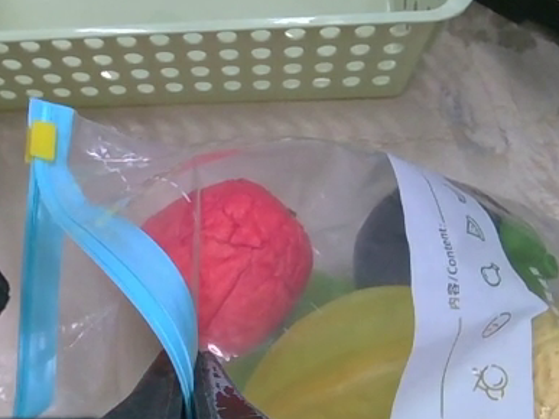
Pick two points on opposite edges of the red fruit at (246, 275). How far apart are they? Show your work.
Actual size ≈ 5.6 cm
Edges: (203, 188), (274, 330)
Apparent size = √((274 - 203)² + (330 - 188)²) = 159 px
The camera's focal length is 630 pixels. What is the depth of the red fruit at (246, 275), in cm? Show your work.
Depth = focal length · actual size / apparent size = 630 · 5.6 / 159 = 22.2 cm
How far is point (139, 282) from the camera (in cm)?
13.4
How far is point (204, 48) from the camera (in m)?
0.279
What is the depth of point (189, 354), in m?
0.126
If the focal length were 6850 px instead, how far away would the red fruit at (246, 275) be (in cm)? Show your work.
Depth = focal length · actual size / apparent size = 6850 · 5.6 / 159 = 241.3 cm
